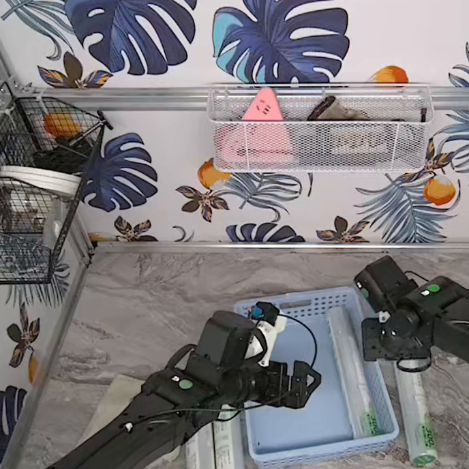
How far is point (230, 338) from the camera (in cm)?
63.3
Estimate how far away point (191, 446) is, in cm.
87.8
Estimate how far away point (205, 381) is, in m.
0.641
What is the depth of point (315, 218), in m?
1.224
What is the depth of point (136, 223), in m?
1.235
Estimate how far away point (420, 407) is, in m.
0.929
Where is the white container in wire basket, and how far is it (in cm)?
(49, 202), 81.8 cm
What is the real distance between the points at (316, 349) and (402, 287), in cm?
15.0
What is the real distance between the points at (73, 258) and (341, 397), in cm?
74.9
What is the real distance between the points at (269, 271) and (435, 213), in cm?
42.0
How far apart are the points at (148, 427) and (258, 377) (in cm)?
20.9
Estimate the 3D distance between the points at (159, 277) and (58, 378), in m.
0.306
